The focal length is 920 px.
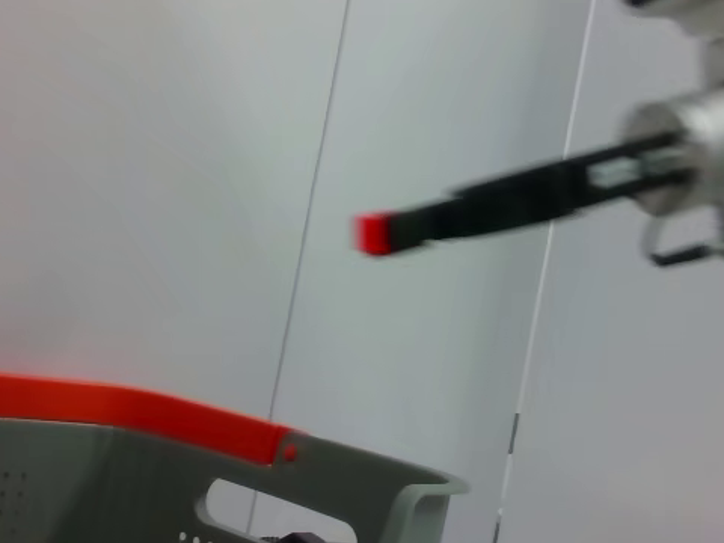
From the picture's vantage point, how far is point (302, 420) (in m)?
0.711

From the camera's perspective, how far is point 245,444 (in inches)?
20.12

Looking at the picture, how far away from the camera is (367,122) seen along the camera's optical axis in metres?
0.740

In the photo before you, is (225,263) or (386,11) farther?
(386,11)

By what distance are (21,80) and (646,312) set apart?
671 millimetres

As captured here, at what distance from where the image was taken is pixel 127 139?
21.78 inches

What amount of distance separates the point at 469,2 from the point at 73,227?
464mm

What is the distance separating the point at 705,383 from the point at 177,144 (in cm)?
58.5

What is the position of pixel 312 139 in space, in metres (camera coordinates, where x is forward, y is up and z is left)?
(0.690, 0.099, 0.037)

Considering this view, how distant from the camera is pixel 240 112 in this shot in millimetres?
626

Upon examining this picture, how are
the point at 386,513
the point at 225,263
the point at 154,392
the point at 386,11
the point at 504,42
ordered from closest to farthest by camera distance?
the point at 386,513
the point at 154,392
the point at 225,263
the point at 386,11
the point at 504,42

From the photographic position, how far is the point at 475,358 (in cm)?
91.8

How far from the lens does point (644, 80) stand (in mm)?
996

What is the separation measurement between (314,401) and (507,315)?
1.015 feet

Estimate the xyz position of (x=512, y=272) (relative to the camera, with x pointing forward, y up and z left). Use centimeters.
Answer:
(95.7, -0.1, -15.4)

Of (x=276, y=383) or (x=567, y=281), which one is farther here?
(x=567, y=281)

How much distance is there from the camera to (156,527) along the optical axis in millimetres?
524

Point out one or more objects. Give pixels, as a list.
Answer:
- bin [334,536]
